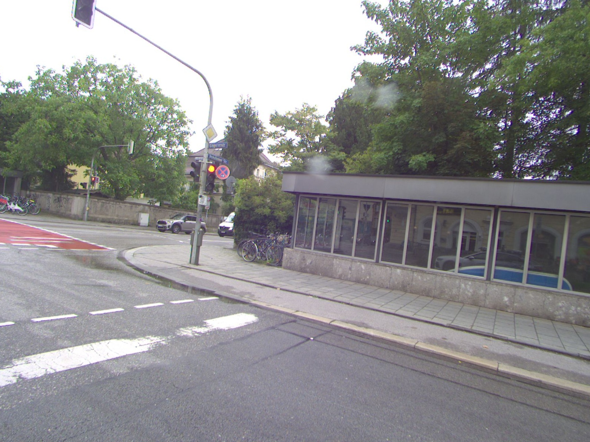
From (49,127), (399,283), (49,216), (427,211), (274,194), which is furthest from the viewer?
(49,216)

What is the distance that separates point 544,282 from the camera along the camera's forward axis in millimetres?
8675

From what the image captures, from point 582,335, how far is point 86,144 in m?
31.5

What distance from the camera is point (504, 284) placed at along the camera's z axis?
8781 millimetres

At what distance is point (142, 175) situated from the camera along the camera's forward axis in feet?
111

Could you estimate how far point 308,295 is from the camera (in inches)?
330

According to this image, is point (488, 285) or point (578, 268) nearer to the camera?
point (488, 285)

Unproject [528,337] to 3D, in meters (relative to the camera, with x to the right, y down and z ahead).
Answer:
(4.25, 2.04, 6.60)

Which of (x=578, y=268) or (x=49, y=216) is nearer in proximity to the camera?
(x=578, y=268)

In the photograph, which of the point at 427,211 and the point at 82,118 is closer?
the point at 427,211

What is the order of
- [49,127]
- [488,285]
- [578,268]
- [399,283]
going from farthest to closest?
[49,127]
[578,268]
[399,283]
[488,285]

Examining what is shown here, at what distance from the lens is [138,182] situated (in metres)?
32.3

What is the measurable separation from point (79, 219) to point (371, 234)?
75.3ft

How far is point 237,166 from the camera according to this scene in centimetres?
4741

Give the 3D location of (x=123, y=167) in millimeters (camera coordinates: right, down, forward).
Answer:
(-14056, -4229, 29924)

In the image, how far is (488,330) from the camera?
268 inches

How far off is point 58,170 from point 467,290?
31961 mm

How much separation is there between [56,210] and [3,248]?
21943 millimetres

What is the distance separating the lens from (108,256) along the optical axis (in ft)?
35.4

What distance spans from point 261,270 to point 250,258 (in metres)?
2.19

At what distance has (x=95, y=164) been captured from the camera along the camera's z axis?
95.8 ft

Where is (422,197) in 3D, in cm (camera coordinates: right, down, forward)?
(327, -59, 937)

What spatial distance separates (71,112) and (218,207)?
2611cm
